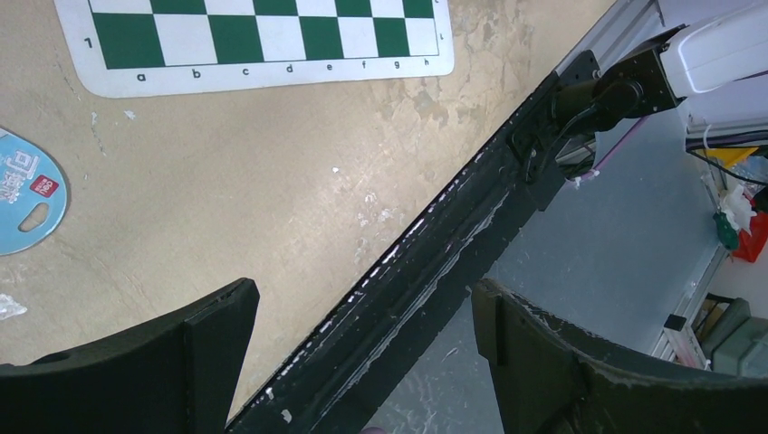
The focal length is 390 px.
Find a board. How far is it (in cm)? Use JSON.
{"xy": [153, 47], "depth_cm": 28.4}
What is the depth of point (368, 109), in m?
0.38
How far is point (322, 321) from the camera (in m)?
0.37
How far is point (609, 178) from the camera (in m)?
0.58
